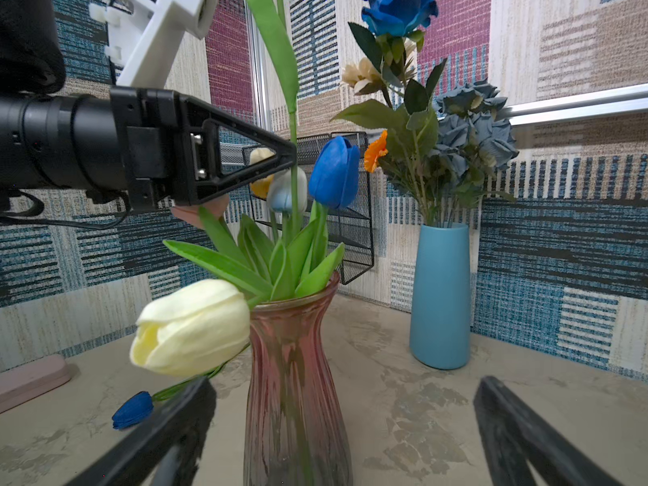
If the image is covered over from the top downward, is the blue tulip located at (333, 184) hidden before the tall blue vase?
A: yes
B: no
A: yes
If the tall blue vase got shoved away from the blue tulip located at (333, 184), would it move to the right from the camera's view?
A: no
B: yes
B: yes
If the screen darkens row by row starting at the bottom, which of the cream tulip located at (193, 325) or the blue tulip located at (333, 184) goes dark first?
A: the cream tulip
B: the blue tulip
A: the cream tulip
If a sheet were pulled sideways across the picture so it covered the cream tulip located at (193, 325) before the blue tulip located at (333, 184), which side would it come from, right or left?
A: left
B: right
A: left
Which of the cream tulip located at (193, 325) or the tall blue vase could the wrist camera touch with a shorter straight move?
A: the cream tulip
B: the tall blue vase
A: the cream tulip
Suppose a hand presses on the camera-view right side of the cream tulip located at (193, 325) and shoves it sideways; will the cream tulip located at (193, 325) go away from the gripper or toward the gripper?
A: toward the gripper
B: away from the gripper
B: away from the gripper
